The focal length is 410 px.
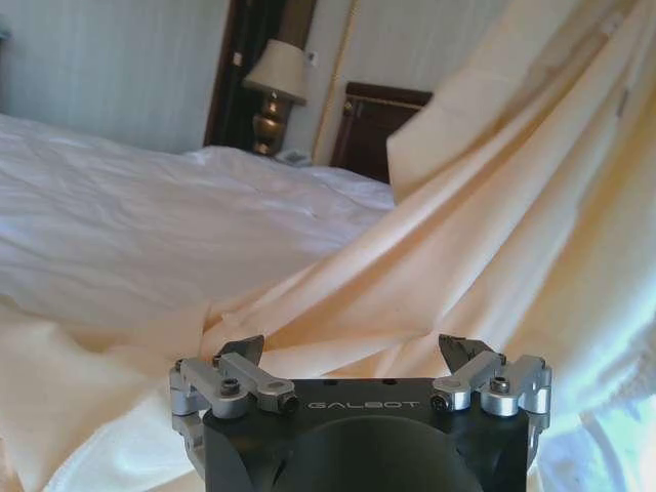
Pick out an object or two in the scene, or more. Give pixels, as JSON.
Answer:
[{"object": "cloth", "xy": [483, 236]}]

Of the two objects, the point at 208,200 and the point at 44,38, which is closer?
the point at 208,200

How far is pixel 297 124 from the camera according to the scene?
9.321 ft

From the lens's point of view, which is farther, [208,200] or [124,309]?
[208,200]

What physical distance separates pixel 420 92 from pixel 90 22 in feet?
8.243

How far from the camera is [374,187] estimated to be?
1985 mm

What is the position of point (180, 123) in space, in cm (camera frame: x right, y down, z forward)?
(-134.3, -115.3, 361.9)

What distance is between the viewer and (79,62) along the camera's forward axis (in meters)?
2.967

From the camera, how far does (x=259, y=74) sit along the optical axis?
2.546m

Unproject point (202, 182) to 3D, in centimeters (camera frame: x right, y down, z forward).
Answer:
(-38.2, -20.5, 120.6)

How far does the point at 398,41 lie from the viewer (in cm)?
229.5

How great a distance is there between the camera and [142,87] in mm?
3315

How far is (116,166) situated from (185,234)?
0.547 meters

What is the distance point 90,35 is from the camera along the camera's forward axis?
2955 mm

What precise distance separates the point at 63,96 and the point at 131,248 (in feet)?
10.396

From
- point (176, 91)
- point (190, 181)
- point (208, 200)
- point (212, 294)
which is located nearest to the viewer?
point (212, 294)

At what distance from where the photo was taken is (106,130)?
3.226 metres

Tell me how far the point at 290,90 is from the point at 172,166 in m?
1.442
